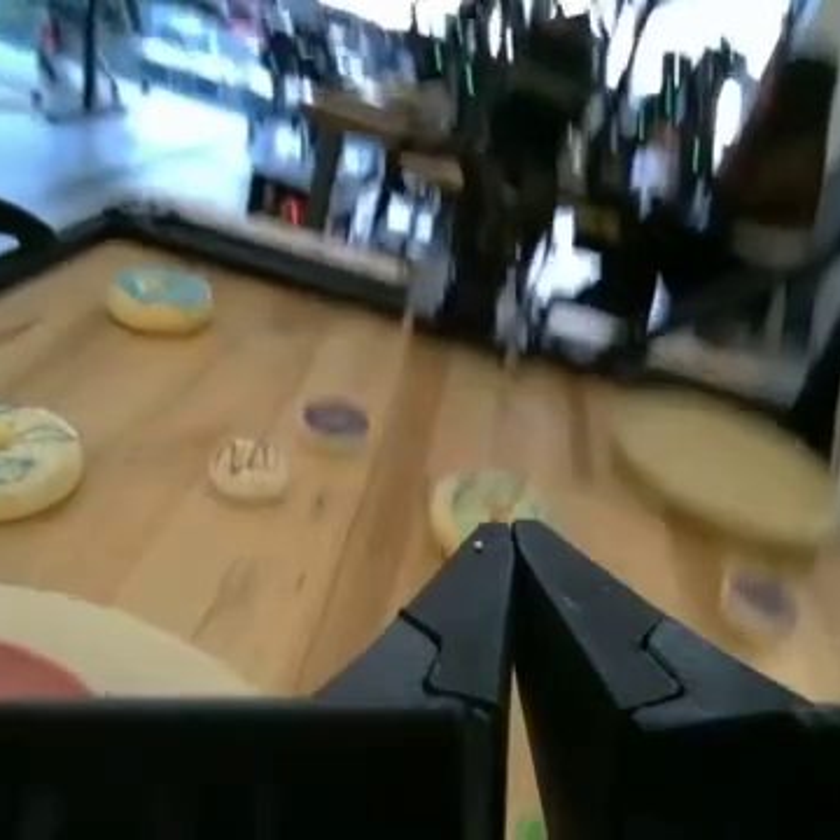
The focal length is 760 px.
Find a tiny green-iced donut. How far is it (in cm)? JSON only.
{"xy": [157, 302], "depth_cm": 60.3}
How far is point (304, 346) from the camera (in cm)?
65.6
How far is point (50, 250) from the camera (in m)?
0.66
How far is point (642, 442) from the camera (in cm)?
63.2
